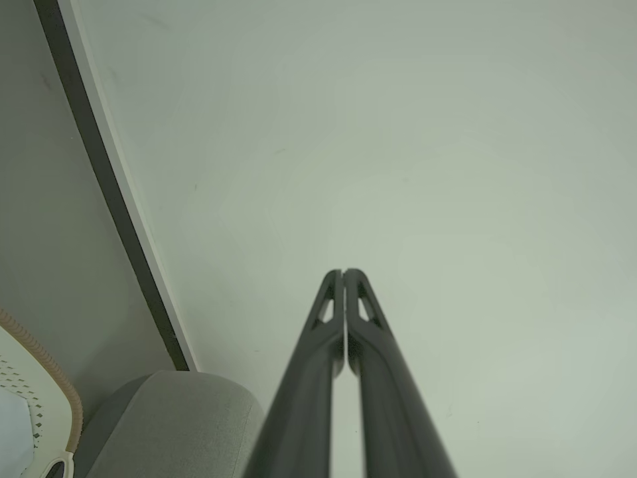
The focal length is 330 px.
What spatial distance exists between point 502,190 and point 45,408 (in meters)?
0.83

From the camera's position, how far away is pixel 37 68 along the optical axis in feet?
1.79

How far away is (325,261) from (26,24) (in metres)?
0.66

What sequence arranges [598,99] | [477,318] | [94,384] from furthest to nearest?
[477,318], [94,384], [598,99]

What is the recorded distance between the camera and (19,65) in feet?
1.69

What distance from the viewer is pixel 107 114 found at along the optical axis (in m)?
0.61

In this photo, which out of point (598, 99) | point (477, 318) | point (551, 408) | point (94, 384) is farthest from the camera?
point (551, 408)

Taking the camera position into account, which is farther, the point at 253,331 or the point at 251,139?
the point at 253,331

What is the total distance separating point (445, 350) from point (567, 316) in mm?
318

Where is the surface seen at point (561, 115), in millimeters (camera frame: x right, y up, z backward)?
(428, 219, -549)

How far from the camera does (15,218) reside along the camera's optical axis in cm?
51.4

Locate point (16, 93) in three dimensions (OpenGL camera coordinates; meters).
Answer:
(-0.467, 0.226, -0.512)

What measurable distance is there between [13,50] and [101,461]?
663mm

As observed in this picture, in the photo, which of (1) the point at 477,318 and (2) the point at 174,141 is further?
(1) the point at 477,318

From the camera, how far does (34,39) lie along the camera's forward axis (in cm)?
53.5

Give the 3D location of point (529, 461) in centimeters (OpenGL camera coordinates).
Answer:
(81.4, -86.1, -114.1)

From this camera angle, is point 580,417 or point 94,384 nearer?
point 94,384

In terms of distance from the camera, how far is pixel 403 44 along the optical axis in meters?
0.52

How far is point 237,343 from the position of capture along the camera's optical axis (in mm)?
910

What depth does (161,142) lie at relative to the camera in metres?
0.64

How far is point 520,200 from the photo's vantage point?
63.3cm

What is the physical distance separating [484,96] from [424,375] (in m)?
0.75

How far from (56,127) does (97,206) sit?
0.531 ft
